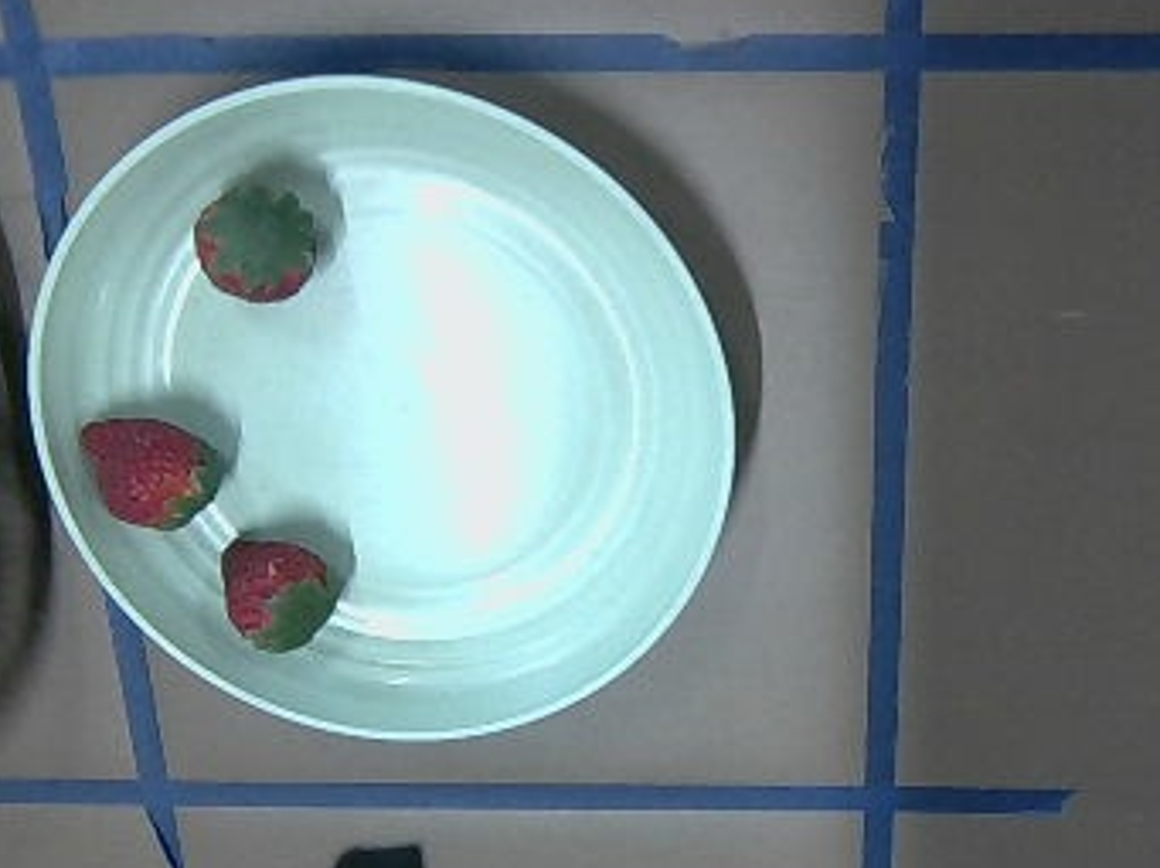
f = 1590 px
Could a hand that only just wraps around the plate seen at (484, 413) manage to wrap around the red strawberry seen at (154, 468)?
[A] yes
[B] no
A
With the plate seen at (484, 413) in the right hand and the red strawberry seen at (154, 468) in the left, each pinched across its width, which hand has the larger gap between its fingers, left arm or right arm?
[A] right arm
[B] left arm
A
